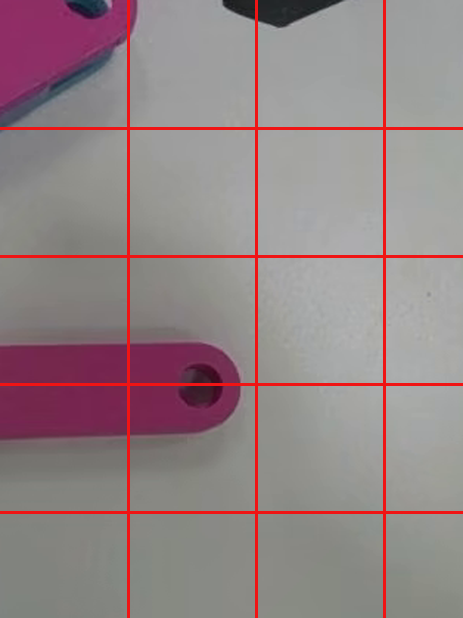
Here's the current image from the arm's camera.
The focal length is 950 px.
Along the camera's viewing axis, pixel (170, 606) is 19.1 cm out.
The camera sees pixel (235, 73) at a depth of 21.5 cm.
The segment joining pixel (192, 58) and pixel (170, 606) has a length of 11.6 cm.
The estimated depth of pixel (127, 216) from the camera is 20.4 cm.
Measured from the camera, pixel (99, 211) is 20.3 cm away.
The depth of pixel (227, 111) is 21.3 cm.
